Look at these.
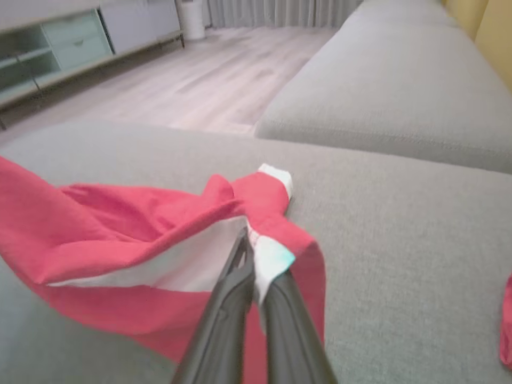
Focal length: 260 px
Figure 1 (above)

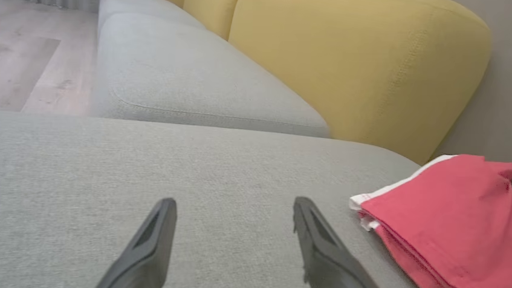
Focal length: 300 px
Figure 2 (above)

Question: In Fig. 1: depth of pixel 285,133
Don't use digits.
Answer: Fifty-eight centimetres

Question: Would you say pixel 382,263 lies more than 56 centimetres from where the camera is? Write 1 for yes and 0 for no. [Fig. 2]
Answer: 0

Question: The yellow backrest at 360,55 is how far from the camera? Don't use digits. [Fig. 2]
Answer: Eighty centimetres

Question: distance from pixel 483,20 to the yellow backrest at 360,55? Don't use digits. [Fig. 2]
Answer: Thirty-five centimetres

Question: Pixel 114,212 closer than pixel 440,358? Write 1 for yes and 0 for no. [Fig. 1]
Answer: 0

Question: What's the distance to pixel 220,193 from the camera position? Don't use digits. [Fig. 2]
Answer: Twenty-nine centimetres

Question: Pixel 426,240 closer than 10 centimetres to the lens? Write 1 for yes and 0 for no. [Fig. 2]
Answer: 0

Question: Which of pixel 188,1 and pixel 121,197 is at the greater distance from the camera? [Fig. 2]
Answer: Pixel 188,1

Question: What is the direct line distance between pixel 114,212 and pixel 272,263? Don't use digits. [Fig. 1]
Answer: Twenty-three centimetres

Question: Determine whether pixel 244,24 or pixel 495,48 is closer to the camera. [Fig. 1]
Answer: Pixel 495,48

